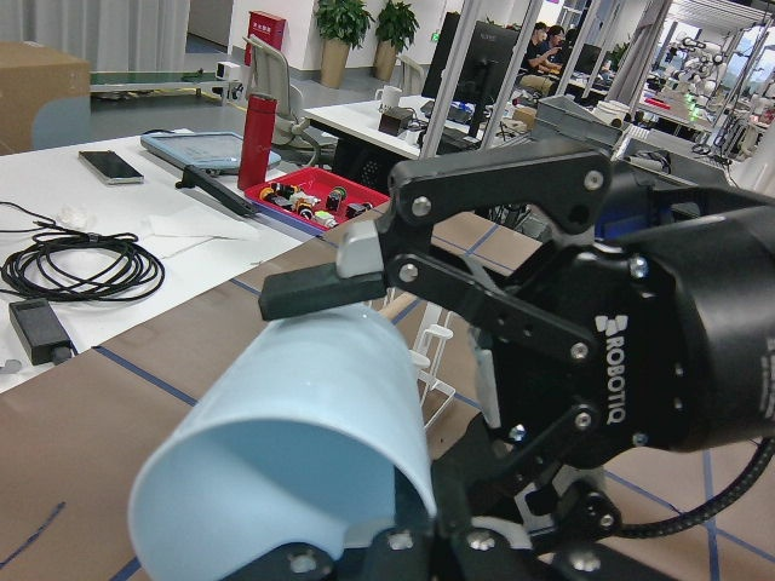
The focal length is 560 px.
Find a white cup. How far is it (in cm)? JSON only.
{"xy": [288, 453], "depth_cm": 18.8}
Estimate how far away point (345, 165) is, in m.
2.208
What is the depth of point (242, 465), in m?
0.175
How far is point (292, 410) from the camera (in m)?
0.128
